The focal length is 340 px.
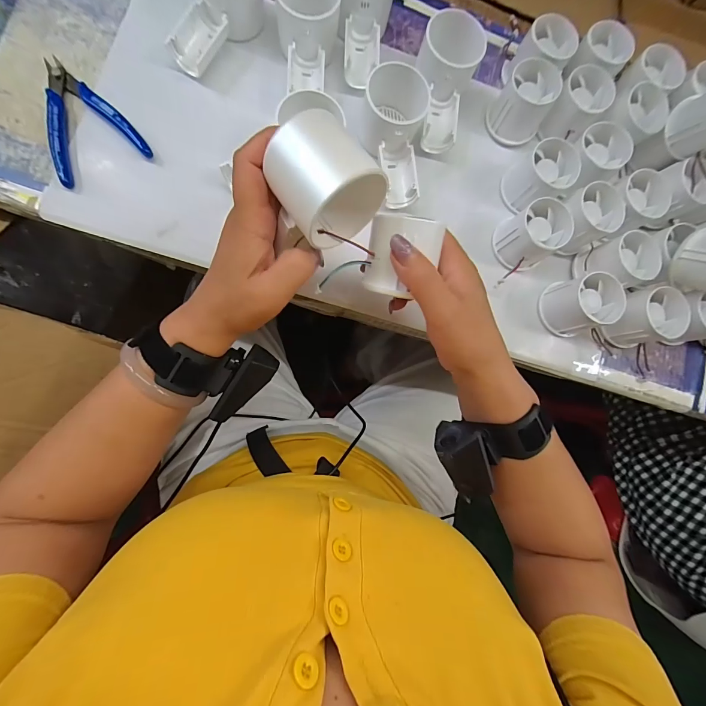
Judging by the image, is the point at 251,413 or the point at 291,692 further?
the point at 251,413

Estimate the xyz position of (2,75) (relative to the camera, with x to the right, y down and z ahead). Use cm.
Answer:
(-31.5, -24.9, 30.3)

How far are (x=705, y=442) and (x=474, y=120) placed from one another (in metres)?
0.614

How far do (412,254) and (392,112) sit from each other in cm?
23.7

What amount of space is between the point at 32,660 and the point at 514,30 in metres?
0.630

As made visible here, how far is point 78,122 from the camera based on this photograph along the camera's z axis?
1.023 feet

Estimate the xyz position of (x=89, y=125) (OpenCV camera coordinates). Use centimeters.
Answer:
(-24.3, -20.9, 31.1)

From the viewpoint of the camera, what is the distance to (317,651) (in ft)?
0.534

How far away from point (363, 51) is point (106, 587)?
0.486 meters

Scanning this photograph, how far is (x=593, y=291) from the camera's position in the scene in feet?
1.077

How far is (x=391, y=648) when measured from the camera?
172mm

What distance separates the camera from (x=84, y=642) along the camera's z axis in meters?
0.152

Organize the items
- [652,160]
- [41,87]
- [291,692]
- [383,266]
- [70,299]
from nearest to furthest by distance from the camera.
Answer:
1. [291,692]
2. [383,266]
3. [41,87]
4. [652,160]
5. [70,299]

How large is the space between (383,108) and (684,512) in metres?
0.734

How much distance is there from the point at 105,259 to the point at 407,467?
71.1 centimetres

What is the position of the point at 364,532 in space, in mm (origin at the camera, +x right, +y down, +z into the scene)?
(8, 116, 218)

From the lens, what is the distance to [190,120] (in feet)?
1.055

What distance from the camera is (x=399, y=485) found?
15.51 inches

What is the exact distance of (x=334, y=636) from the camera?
0.167 m

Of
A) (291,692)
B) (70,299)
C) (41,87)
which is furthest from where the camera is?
(70,299)

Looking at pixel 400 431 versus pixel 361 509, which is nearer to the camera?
pixel 361 509

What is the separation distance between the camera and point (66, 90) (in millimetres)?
308
